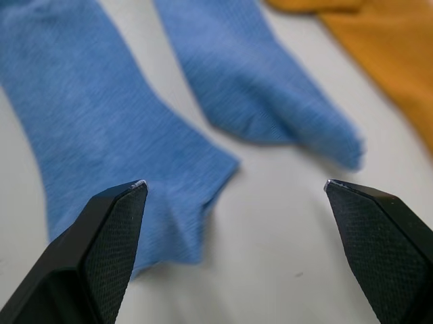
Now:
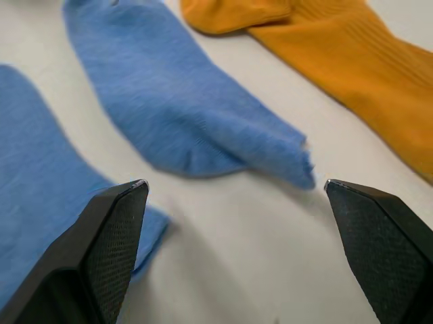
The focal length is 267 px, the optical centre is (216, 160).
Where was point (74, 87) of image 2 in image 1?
[145, 36]
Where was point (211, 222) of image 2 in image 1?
[257, 182]
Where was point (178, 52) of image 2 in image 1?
[248, 22]
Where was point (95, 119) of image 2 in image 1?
[163, 71]
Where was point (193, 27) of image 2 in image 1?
[267, 1]
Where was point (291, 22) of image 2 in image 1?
[360, 13]
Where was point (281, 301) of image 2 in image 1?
[307, 258]
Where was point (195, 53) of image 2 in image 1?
[264, 26]
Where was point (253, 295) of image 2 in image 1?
[283, 248]
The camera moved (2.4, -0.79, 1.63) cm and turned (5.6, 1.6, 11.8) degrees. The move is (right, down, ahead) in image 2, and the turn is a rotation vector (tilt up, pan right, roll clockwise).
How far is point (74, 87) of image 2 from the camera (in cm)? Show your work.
Match in image 1: (145, 36)
Lens distortion: small
With the camera's turn undone = (145, 36) rotated by (-5.6, -1.6, -11.8) degrees = (119, 82)
Parallax in x = 119 - 74 = 45 px
Pixels from centre = 119 - 216 = -97 px
Depth = (focal length * move right - pixels from centre * move ahead) / parallax = (267 * 2.4 - (-97) * 1.63) / 45 = (640.8 - (-158.11)) / 45 = 798.91 / 45 = 17.8 cm
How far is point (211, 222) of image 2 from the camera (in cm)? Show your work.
Match in image 1: (257, 182)
Lens distortion: small
With the camera's turn undone = (257, 182) rotated by (-5.6, -1.6, -11.8) degrees = (256, 200)
Parallax in x = 256 - 211 = 45 px
Pixels from centre = 256 - 216 = 40 px
Depth = (focal length * move right - pixels from centre * move ahead) / parallax = (267 * 2.4 - 40 * 1.63) / 45 = (640.8 - 65.2) / 45 = 575.6 / 45 = 12.8 cm
